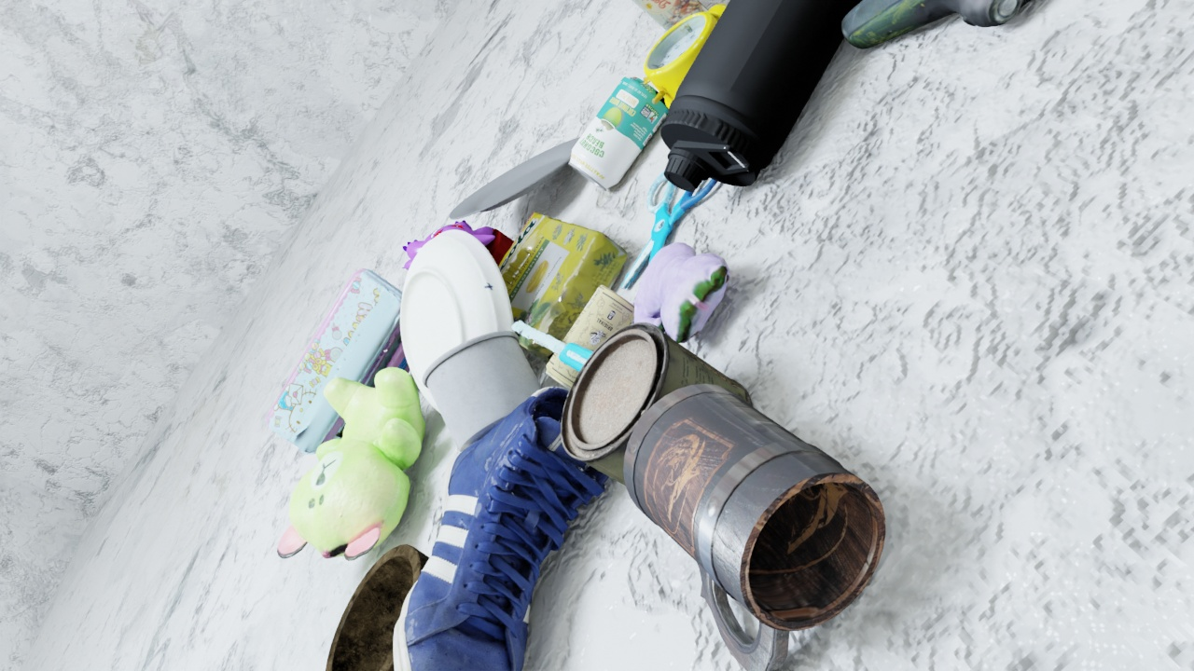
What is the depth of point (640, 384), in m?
0.47
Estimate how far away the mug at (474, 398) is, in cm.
68.9
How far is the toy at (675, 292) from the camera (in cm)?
59.5
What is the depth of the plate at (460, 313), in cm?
78.6
